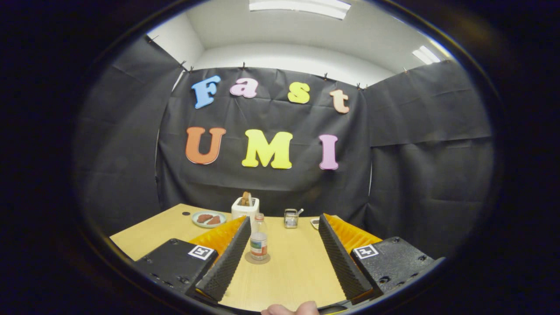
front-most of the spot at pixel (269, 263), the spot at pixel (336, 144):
the spot at pixel (269, 263)
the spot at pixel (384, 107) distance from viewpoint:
37.0 in
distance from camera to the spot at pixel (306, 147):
40.1 in
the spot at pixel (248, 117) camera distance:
39.9 in
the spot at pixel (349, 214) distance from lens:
39.2 in
